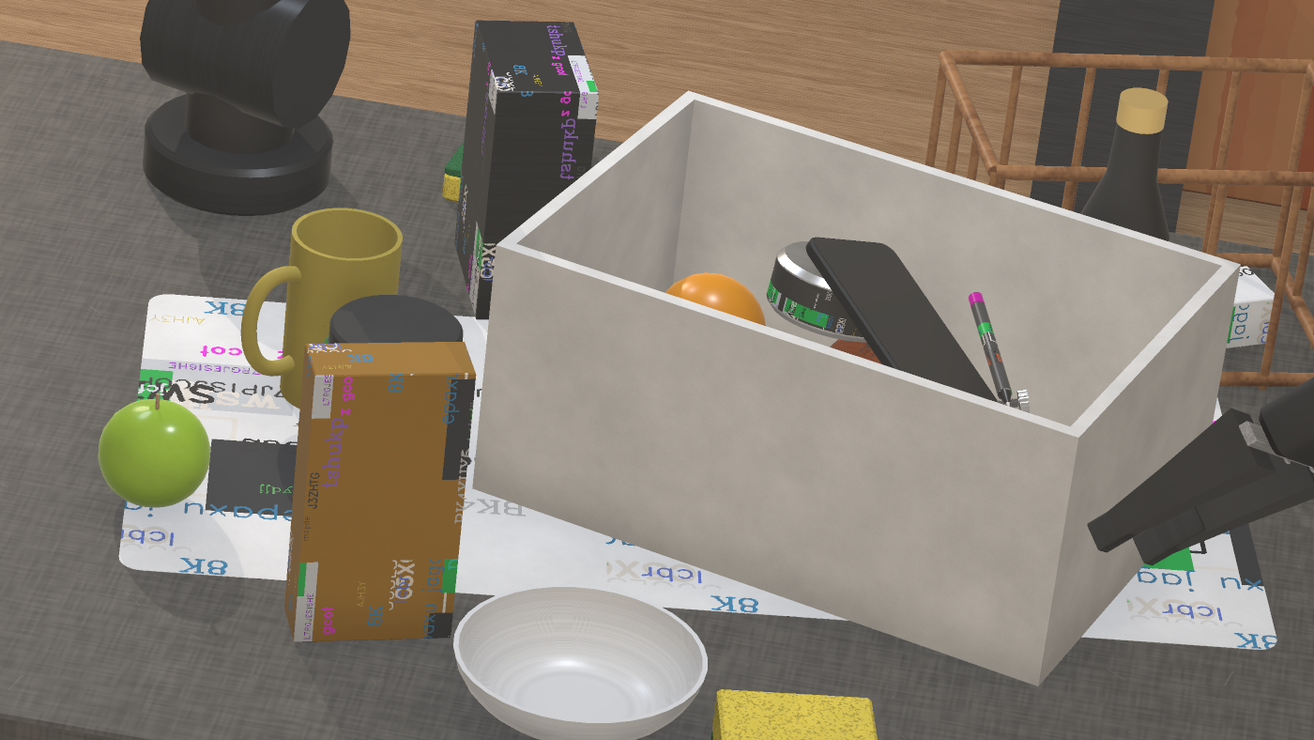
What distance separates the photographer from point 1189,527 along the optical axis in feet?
9.179

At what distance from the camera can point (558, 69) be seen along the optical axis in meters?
3.343

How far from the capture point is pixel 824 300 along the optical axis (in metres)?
3.178

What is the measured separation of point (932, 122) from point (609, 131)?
170.9 cm

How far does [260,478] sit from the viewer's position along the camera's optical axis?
3.187m

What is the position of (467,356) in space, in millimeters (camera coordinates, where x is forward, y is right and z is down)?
(2980, -108, -8)

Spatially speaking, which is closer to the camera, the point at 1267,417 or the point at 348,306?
the point at 1267,417

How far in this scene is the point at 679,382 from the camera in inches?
122.03

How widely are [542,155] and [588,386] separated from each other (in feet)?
0.835

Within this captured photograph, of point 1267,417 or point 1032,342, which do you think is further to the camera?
point 1032,342

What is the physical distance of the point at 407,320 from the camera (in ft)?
10.443

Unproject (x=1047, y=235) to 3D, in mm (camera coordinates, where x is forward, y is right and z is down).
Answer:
(3240, 243, -84)

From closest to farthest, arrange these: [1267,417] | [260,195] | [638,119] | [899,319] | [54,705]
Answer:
[1267,417] < [54,705] < [899,319] < [260,195] < [638,119]

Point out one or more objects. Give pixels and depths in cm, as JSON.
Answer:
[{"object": "phone", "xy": [893, 313], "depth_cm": 315.3}, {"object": "box", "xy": [519, 136], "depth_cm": 332.6}]

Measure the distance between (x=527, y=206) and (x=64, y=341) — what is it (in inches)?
12.16

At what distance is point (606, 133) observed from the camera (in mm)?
5155

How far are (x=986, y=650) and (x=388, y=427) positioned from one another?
1.270ft

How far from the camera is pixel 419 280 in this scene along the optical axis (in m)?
3.429
